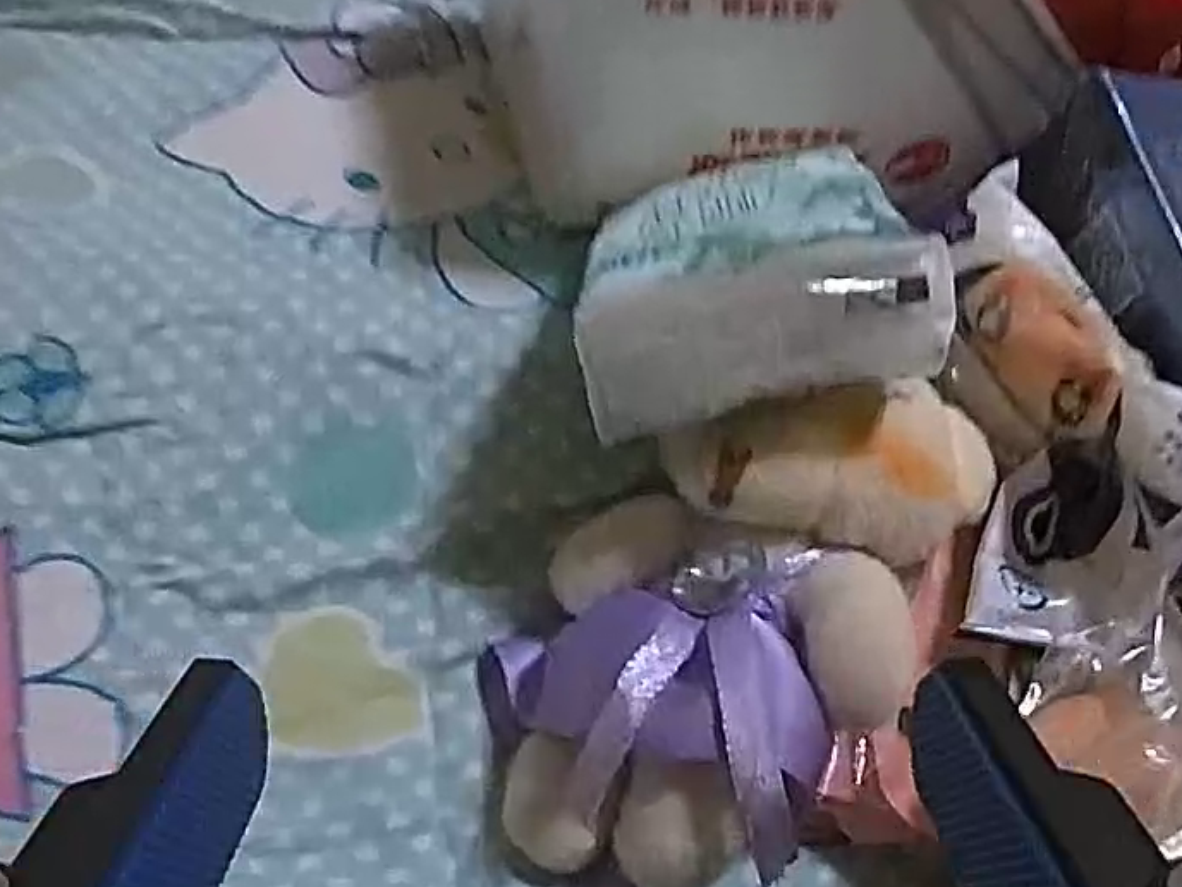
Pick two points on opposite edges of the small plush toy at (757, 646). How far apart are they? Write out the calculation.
Actual size ≈ 5.6 cm
Edges: (589, 519), (866, 728)
Size in the image = √((866 - 589)² + (728 - 519)²) = 347 px
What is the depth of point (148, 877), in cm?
8.1
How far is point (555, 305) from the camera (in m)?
0.209
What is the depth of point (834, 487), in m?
0.157
